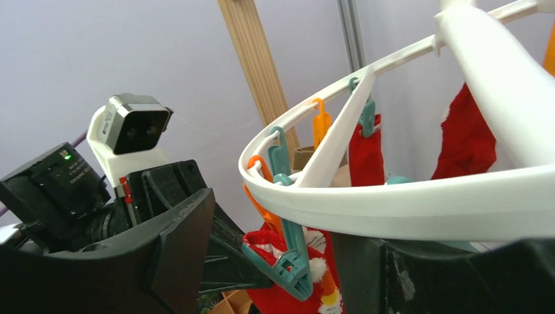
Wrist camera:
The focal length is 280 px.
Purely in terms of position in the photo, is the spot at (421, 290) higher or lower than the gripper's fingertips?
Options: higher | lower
lower
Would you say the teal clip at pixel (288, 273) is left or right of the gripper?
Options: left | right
right
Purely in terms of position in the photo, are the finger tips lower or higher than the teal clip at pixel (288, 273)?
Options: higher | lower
higher
